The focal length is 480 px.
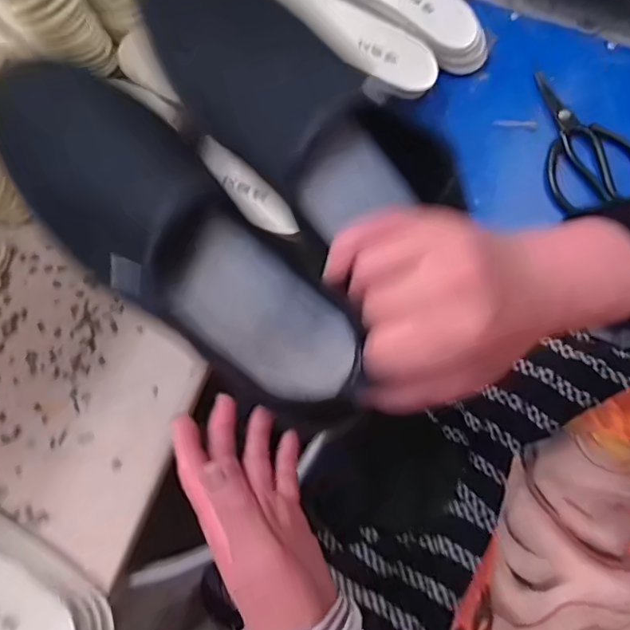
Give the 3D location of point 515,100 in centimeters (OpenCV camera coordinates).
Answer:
(22.3, -23.9, 49.1)

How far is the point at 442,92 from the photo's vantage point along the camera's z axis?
0.505 metres

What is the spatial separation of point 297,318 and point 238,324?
31 mm

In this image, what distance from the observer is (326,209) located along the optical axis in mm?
267

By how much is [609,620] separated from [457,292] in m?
0.159

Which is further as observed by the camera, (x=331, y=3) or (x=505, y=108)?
(x=505, y=108)

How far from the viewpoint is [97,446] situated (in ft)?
1.500

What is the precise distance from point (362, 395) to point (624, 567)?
0.461ft

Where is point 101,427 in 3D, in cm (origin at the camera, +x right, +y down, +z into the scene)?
(-18.6, 9.4, 45.9)

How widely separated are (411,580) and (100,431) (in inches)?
12.72

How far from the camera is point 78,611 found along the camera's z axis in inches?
16.07

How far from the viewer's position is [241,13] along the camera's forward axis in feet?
0.783

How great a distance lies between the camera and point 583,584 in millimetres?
237

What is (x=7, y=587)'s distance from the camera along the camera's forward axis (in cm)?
42.5

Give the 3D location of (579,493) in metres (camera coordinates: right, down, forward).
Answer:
(0.139, 0.090, 0.258)

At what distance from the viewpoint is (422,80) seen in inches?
18.13

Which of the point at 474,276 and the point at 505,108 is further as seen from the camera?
the point at 505,108

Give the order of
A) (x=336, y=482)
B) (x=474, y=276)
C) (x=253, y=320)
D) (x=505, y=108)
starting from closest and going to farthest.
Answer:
(x=474, y=276) < (x=253, y=320) < (x=505, y=108) < (x=336, y=482)

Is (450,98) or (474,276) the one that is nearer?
(474,276)

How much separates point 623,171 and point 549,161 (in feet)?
0.249

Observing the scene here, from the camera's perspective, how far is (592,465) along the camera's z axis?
0.262 metres

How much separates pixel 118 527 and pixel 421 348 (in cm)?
35.9

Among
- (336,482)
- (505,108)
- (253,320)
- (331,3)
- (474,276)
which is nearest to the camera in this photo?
(474,276)
